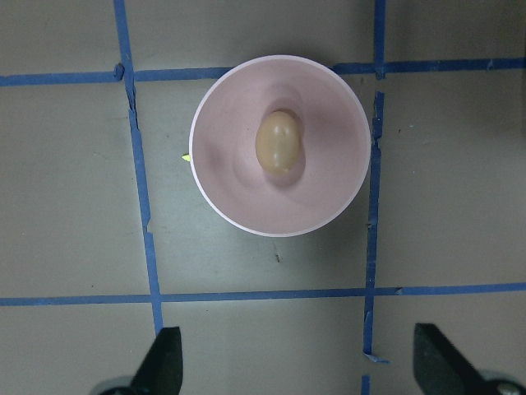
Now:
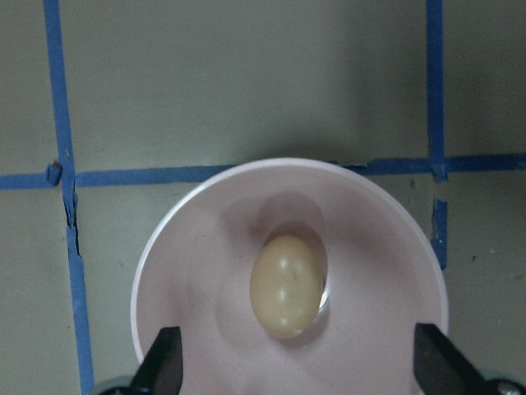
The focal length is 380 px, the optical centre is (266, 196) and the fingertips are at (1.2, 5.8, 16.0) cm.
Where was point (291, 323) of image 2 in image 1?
[281, 165]
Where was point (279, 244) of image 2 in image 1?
[274, 117]
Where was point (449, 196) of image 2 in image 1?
[386, 89]
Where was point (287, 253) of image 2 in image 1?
[279, 122]
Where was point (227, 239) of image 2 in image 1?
[240, 116]
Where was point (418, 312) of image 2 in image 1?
[357, 161]
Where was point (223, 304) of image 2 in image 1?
[237, 159]
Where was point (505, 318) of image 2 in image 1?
[417, 170]
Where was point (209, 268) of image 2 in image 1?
[228, 135]
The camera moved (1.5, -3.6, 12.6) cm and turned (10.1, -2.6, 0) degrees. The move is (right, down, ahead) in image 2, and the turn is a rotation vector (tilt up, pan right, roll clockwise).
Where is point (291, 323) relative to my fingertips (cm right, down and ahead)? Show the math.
Match in image 1: (281, 165)
Lens distortion: small
With the camera's turn undone = (281, 165) rotated by (-10.1, 2.6, 0) degrees = (298, 232)
Shift in y = 232 - 323 = -91 px
Pixels from centre = 232 - 196 = 36 px
Depth = (focal length * move down - pixels from centre * move ahead) / shift = (380 * (-3.6) - 36 * 12.6) / (-91) = (-1368 - 453.6) / (-91) = -1821.6 / (-91) = 20.0 cm
Right of the camera = (x - centre x) * depth / focal length = (291 - 266) * 20.0 / 380 = 1.3 cm
Down from the camera = (y - centre y) * depth / focal length = (323 - 196) * 20.0 / 380 = 6.7 cm
Offset = (right, down, depth) - fingertips = (1.3, 6.7, 20.0) - (1.2, 5.8, 16.0) = (0.1, 0.9, 4.0) cm
Between the fingers? no
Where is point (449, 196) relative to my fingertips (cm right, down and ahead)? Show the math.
Match in image 1: (386, 89)
Lens distortion: small
With the camera's turn undone = (386, 89) rotated by (-10.1, 2.6, 0) degrees = (401, 158)
Shift in x = 401 - 449 = -48 px
Pixels from centre = 401 - 266 = 135 px
Depth = (focal length * move right - pixels from centre * move ahead) / shift = (380 * 1.5 - 135 * 12.6) / (-48) = (570 - 1701) / (-48) = -1131 / (-48) = 23.6 cm
Right of the camera = (x - centre x) * depth / focal length = (449 - 266) * 23.6 / 380 = 11.4 cm
Down from the camera = (y - centre y) * depth / focal length = (196 - 196) * 23.6 / 380 = 0.0 cm
Offset = (right, down, depth) - fingertips = (11.4, 0.0, 23.6) - (1.2, 5.8, 16.0) = (10.2, -5.8, 7.6) cm
Between the fingers? no
